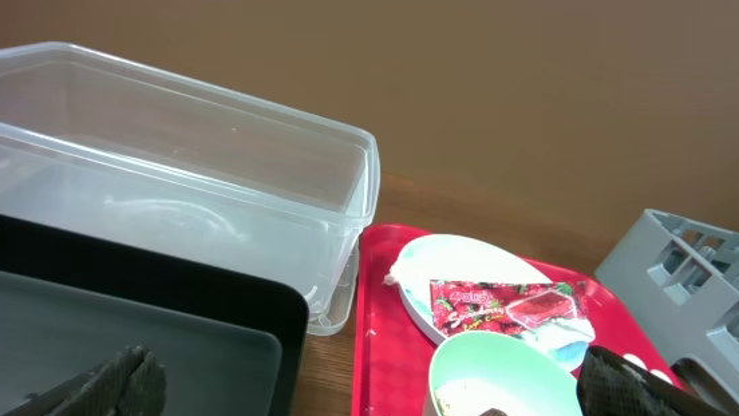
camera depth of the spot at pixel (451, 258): 44.6 cm
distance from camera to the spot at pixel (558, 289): 38.1 cm
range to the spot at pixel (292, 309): 29.7 cm
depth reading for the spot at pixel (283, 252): 29.6 cm
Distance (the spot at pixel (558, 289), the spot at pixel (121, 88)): 44.4 cm
